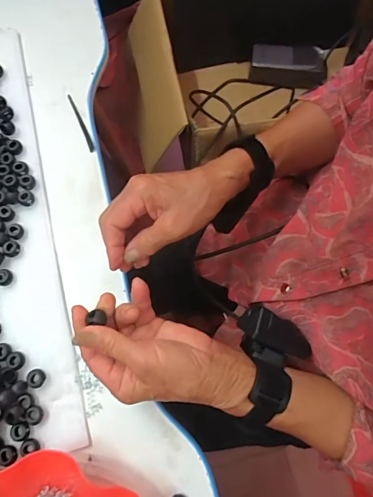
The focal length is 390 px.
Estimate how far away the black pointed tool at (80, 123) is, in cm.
49.3
